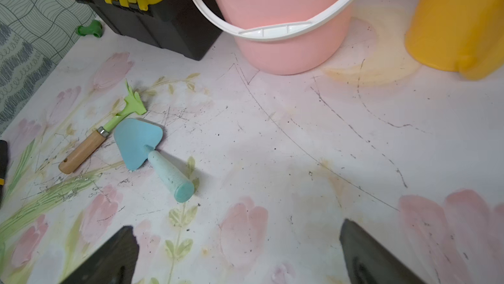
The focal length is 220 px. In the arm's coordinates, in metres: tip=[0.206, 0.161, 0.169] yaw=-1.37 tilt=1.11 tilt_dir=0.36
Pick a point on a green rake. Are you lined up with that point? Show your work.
Green rake: pixel (134, 104)
Spot straight below the gripper: (285, 262)
Gap right in the picture ≈ -0.251 m
Gap up in the picture ≈ 0.233 m
Picture right, in the arm's axes = (cos(yaw), sin(yaw)) = (cos(-1.37), sin(-1.37)) = (0.199, -0.980)
Picture up, in the arm's axes = (-sin(yaw), cos(yaw)) = (0.980, 0.199)
Move = gap right × picture right + gap up × picture up = -0.251 × (0.199, -0.980) + 0.233 × (0.980, 0.199) = (0.178, 0.292) m
Target = tip + move = (0.206, 0.161) + (0.178, 0.292) = (0.384, 0.453) m
Length of the move = √(0.178² + 0.292²) = 0.342 m
Lined up (within 0.02 m)? 0.342 ≥ 0.02, so no
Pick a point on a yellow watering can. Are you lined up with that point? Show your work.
Yellow watering can: pixel (466, 10)
Spot straight below the gripper: (285, 262)
Gap right in the picture ≈ 0.204 m
Gap up in the picture ≈ 0.181 m
Picture right, in the arm's axes = (cos(yaw), sin(yaw)) = (cos(-1.37), sin(-1.37)) = (0.199, -0.980)
Picture up, in the arm's axes = (-sin(yaw), cos(yaw)) = (0.980, 0.199)
Move = gap right × picture right + gap up × picture up = 0.204 × (0.199, -0.980) + 0.181 × (0.980, 0.199) = (0.218, -0.164) m
Target = tip + move = (0.206, 0.161) + (0.218, -0.164) = (0.424, -0.003) m
Length of the move = √(0.218² + (-0.164)²) = 0.273 m
Lined up (within 0.02 m)? 0.273 ≥ 0.02, so no
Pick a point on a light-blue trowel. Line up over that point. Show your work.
Light-blue trowel: pixel (138, 141)
Spot straight below the gripper: (285, 262)
Gap right in the picture ≈ -0.217 m
Gap up in the picture ≈ 0.154 m
Picture right, in the arm's axes = (cos(yaw), sin(yaw)) = (cos(-1.37), sin(-1.37)) = (0.199, -0.980)
Picture up, in the arm's axes = (-sin(yaw), cos(yaw)) = (0.980, 0.199)
Move = gap right × picture right + gap up × picture up = -0.217 × (0.199, -0.980) + 0.154 × (0.980, 0.199) = (0.108, 0.243) m
Target = tip + move = (0.206, 0.161) + (0.108, 0.243) = (0.314, 0.404) m
Length of the move = √(0.108² + 0.243²) = 0.266 m
Lined up to begin with (within 0.02 m)? 0.266 ≥ 0.02, so no
